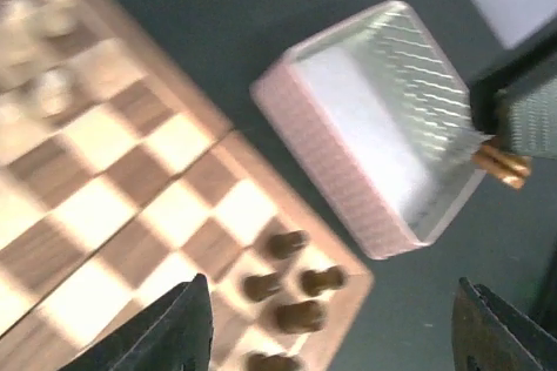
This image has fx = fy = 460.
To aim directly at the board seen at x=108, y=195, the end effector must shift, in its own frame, down.
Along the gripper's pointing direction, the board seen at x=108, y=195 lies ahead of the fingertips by 13 cm.
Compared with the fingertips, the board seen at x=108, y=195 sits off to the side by 12 cm left.
